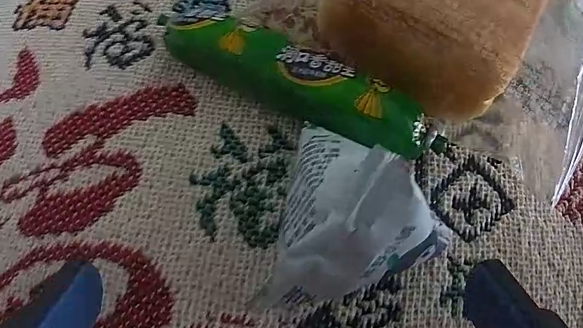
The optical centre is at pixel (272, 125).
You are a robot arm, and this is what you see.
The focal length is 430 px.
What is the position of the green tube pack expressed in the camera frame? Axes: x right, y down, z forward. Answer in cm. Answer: 0.5, -1.9, 13.1
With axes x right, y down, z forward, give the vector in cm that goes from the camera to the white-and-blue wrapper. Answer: 1.5, 1.9, 9.3
